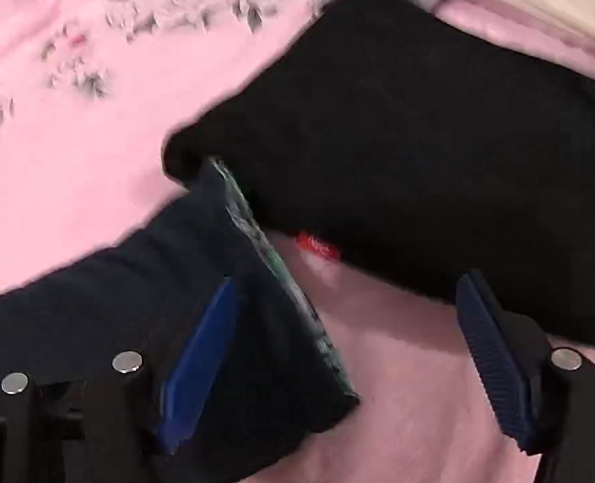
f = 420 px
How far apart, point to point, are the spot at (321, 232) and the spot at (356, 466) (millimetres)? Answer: about 97 millimetres
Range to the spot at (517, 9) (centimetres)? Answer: about 29.5 centimetres
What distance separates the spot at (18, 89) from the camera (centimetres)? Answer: about 31.7 centimetres
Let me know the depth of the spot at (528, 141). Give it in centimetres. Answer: about 18.1 centimetres
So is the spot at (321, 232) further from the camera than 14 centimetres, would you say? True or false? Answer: true
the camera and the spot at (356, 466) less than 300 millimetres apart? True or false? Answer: true
